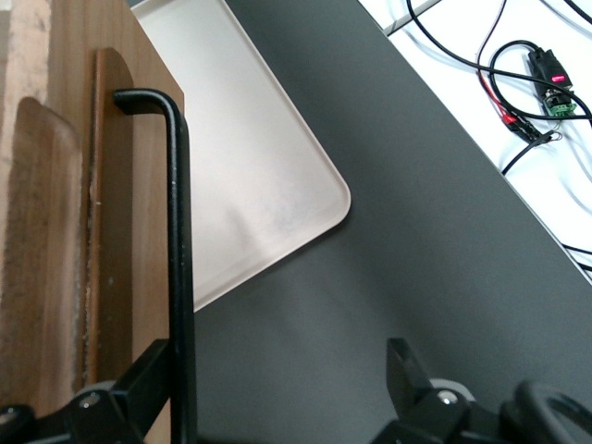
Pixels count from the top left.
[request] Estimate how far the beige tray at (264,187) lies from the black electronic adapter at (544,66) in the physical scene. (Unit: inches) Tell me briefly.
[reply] It's about 15.2 in.
